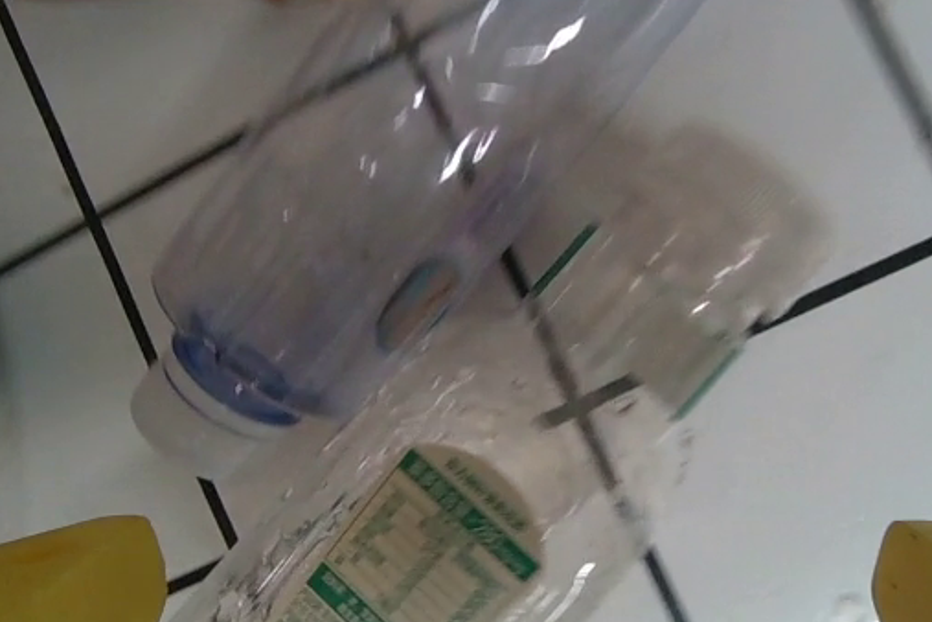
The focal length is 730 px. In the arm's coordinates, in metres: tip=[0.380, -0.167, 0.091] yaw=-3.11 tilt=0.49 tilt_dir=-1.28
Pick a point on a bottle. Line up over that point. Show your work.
Bottle: pixel (447, 541)
Going straight down, the gripper lands at: (540, 497)
Error right in the image ≈ -0.015 m
Error up in the image ≈ -0.008 m
Image right, in the arm's axes = (cos(yaw), sin(yaw)) = (cos(-3.11), sin(-3.11)) = (-1.000, -0.032)
Image up, in the arm's axes = (-sin(yaw), cos(yaw)) = (0.032, -1.000)
Move = error right · image right + error up · image up = -0.015 · (-1.000, -0.032) + (-0.008) · (0.032, -1.000) = (0.015, 0.008) m
Goal = tip + move = (0.380, -0.167) + (0.015, 0.008) = (0.395, -0.159) m
Distance to move = √(0.015² + 0.008²) = 0.017 m
Lined up already (within 0.02 m)? 0.017 < 0.02, so yes
